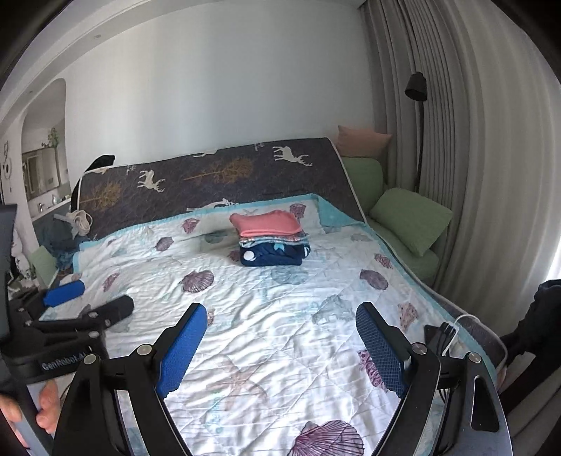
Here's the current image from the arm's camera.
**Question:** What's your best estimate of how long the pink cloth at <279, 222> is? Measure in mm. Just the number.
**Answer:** 203

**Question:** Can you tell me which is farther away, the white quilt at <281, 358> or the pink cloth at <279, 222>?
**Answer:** pink cloth

